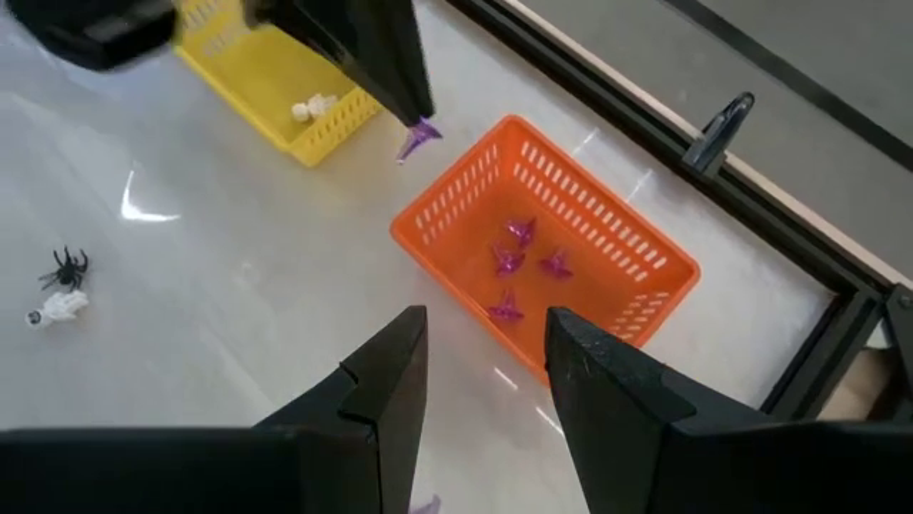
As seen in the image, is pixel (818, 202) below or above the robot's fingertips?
In the image, pixel (818, 202) is above the robot's fingertips.
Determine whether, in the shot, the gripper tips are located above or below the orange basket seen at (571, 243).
In the shot, the gripper tips are below the orange basket seen at (571, 243).
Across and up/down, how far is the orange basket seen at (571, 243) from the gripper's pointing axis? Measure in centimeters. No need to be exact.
The gripper should go 7 centimeters right and 5 centimeters down.
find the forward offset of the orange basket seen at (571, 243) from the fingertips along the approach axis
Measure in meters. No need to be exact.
Estimated 0.21 meters.
